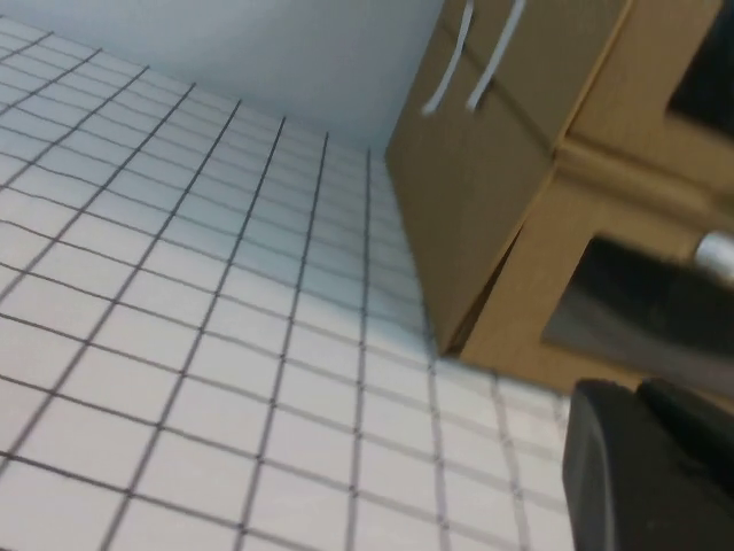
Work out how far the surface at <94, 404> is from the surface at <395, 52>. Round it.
Somewhere around 49 cm.
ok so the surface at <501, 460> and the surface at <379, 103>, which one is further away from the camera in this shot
The surface at <379, 103> is the more distant one.
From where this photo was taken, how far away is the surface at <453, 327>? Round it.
That's 45 cm.
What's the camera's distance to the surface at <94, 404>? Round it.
I'd say 31 cm.
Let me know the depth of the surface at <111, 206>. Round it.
Looks like 46 cm.
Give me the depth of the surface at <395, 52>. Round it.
68 cm from the camera.
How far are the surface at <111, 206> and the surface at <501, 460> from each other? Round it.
Around 29 cm, point to point.
